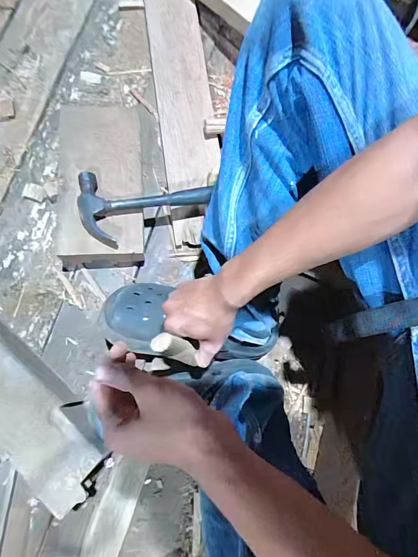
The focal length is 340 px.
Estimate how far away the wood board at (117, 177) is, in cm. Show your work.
Edge pixels: (99, 106), (99, 268)
Real size ≈ 29.1 cm
Apparent size = 268 - 106 = 162 px
Distance = focal length * real size / apparent size = 340 * 29.1 / 162 = 61.1 cm
